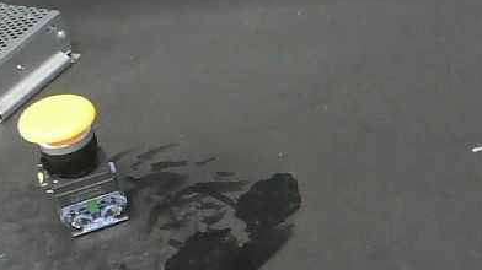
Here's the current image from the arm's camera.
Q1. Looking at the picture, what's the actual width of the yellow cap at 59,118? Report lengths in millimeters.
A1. 38

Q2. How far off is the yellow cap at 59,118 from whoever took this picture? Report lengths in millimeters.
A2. 317

